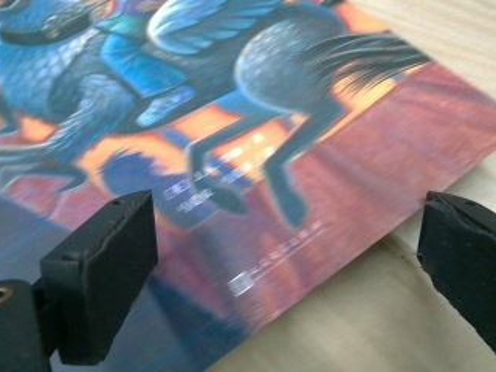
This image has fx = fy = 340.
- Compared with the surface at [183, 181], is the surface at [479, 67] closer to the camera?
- no
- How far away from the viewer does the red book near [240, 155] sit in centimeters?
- The camera is 10.4 cm from the red book near [240, 155].
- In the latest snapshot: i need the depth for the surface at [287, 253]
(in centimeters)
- 9.1 cm from the camera.
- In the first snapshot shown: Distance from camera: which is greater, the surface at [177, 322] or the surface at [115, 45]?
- I think the surface at [115, 45].
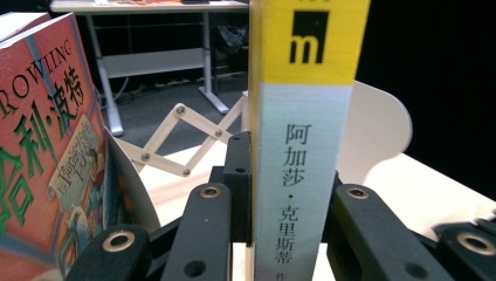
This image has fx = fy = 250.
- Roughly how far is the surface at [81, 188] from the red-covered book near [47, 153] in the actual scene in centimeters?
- Best guess: 3.8 cm.
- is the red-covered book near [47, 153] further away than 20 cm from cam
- no
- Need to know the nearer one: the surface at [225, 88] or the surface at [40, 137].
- Going with the surface at [40, 137].
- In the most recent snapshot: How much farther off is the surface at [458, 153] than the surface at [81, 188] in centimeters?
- Just about 76.3 cm.
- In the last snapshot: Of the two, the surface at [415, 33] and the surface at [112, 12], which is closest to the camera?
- The surface at [415, 33], by the look of it.
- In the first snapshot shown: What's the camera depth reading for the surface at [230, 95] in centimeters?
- 11.4 cm from the camera.
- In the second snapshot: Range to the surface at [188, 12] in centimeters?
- Close to 167.3 cm.
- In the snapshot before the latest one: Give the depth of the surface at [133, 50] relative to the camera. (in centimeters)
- The surface at [133, 50] sits about 13.0 cm away.
